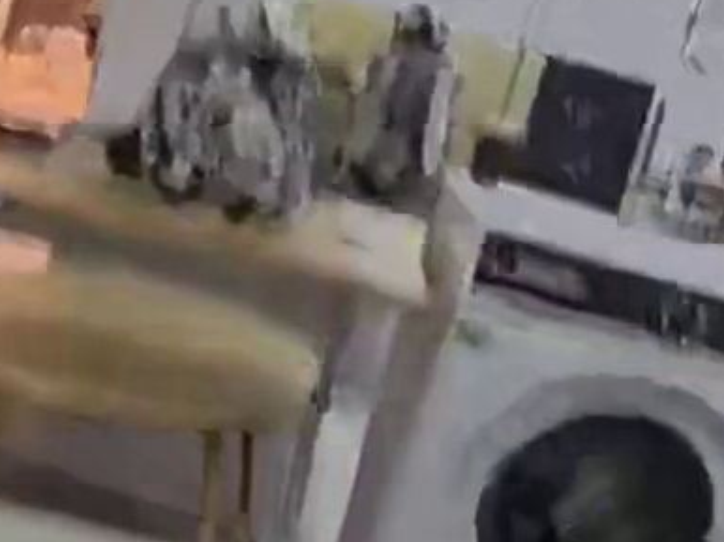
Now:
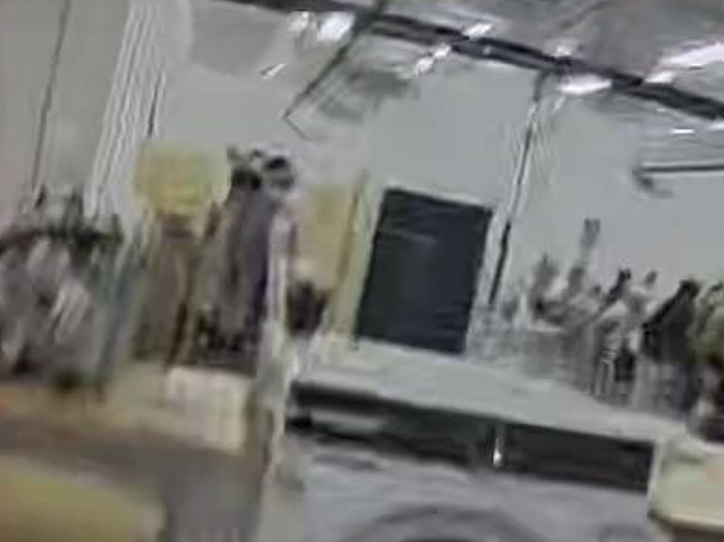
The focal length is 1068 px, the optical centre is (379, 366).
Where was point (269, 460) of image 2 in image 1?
[452, 309]
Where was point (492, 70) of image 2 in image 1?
out of view
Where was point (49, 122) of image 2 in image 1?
out of view
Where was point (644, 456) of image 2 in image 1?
out of view
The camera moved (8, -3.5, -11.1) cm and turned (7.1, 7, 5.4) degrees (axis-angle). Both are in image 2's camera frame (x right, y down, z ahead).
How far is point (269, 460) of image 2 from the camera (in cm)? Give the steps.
Match in image 1: (452, 309)
Lens distortion: small
Without the rotation = (452, 309) rotated by (-7.1, -7, -5.4) degrees = (322, 441)
Disparity in x = 322 - 269 = 53 px
Pixels from centre = 322 - 379 = -57 px
Depth = (focal length * move right - pixels from centre * move ahead) / disparity = (1068 * 8 - (-57) * (-11.1)) / 53 = (8544 - 632.7) / 53 = 7911.3 / 53 = 149.3 cm
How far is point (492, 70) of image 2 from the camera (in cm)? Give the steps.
Match in image 1: out of view, so can't triangulate
Estimated depth ≈ 854.6 cm
